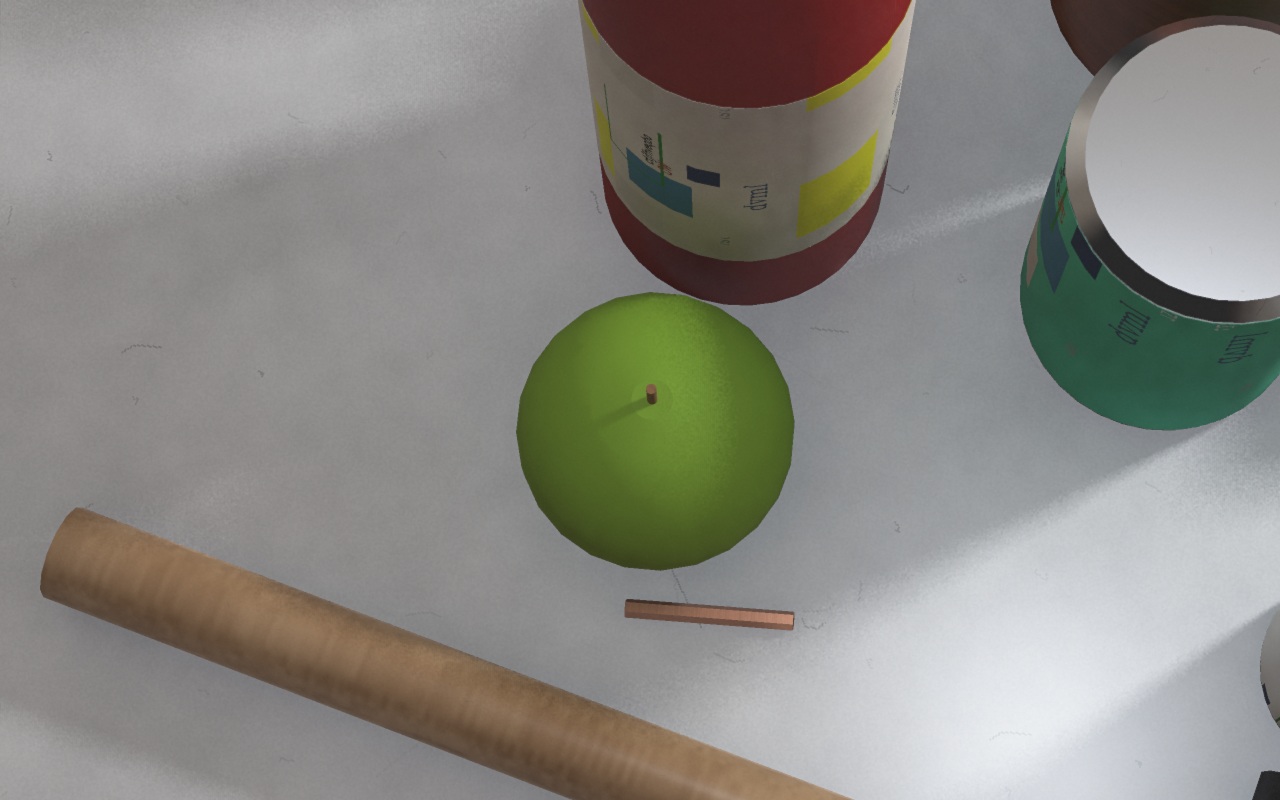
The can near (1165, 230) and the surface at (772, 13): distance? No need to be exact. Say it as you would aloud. Twelve centimetres.
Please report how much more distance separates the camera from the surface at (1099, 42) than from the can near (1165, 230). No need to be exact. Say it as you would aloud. Eleven centimetres.
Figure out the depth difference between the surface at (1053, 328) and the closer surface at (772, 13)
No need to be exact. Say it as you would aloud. Fifteen centimetres.
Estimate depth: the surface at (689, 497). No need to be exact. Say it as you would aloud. Sixty-seven centimetres.
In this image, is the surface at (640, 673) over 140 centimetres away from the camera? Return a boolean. False
